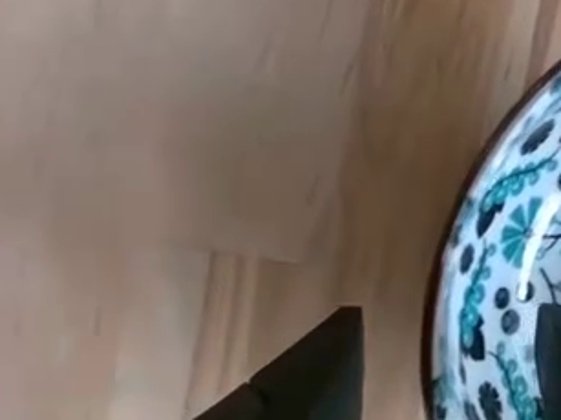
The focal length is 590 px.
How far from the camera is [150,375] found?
14.7 centimetres

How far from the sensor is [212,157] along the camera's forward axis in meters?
0.143

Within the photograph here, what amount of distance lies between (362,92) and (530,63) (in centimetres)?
4.6

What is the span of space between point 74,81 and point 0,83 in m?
0.014

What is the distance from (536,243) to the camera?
14.1 centimetres

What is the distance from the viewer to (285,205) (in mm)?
145

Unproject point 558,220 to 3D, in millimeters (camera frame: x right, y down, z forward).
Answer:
(71, 2, 140)

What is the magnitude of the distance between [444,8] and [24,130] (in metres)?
0.100

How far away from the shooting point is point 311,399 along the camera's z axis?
2.72 inches

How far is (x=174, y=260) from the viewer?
0.144 metres

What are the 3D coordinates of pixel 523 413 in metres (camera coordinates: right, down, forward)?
(0.059, 0.050, 0.134)

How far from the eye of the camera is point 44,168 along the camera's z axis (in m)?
0.141

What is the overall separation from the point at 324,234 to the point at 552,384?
0.231 feet

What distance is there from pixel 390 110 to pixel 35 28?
0.079m

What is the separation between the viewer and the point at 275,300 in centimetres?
14.7

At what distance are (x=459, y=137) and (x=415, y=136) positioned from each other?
12 millimetres

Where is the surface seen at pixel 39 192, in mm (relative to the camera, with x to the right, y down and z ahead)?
(-51, -4, 141)

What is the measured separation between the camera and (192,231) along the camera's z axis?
0.471 feet
